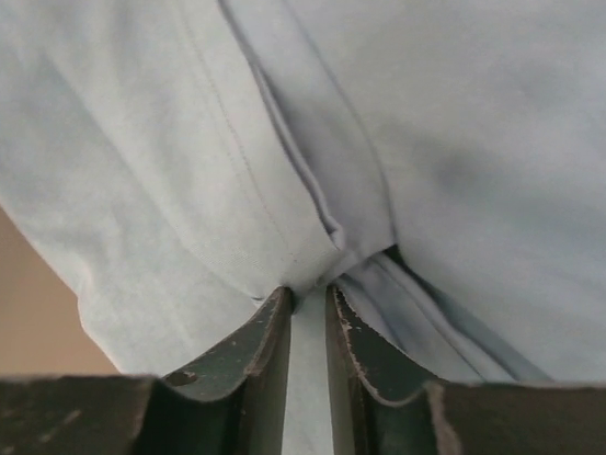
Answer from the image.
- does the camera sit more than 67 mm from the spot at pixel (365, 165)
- yes
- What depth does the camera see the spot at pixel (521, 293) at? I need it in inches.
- 5.1 in from the camera.
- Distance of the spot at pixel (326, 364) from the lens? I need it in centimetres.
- The camera is 15.3 cm from the spot at pixel (326, 364).
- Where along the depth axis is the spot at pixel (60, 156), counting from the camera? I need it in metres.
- It's 0.206 m away.
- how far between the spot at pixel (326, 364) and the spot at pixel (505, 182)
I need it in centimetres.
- About 8.7 cm apart.
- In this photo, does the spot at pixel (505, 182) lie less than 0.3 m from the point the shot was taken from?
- yes
